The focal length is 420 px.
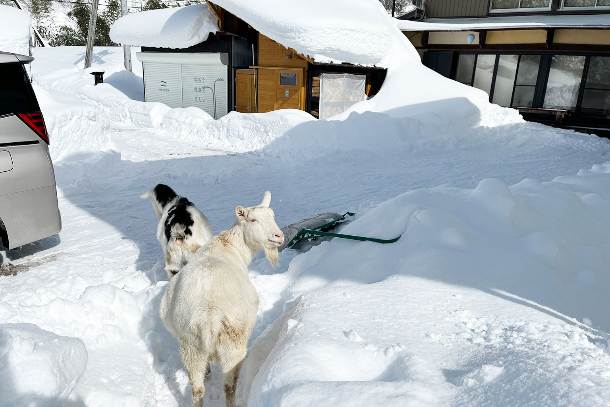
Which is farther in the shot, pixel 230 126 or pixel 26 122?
pixel 230 126

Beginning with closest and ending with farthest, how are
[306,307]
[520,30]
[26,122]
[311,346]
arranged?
[311,346] → [306,307] → [26,122] → [520,30]

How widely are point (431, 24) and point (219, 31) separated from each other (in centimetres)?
960

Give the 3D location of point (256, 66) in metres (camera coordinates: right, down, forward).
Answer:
(-1.94, -5.52, 16.94)

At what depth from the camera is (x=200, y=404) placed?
295 cm

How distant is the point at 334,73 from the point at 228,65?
15.1 ft

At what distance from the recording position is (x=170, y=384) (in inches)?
131

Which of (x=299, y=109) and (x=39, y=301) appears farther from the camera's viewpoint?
(x=299, y=109)

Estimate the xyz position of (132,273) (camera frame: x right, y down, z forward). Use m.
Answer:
(-2.05, 0.83, 4.99)

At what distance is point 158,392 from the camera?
10.6 ft

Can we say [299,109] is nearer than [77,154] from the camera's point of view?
No

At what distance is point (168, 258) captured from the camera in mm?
4594

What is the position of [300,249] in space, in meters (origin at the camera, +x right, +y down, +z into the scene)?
(-0.05, 0.59, 5.50)

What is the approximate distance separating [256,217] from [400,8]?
173 ft

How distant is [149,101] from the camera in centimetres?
2080

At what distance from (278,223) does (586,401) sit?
514 cm

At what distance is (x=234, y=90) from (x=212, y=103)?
4.41 ft

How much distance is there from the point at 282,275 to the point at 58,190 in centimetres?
577

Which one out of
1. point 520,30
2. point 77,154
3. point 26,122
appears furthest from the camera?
point 520,30

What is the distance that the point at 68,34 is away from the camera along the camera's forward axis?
39375mm

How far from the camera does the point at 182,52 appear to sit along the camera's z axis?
1836cm

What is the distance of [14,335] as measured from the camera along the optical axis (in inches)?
101

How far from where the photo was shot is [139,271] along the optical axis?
5.08m
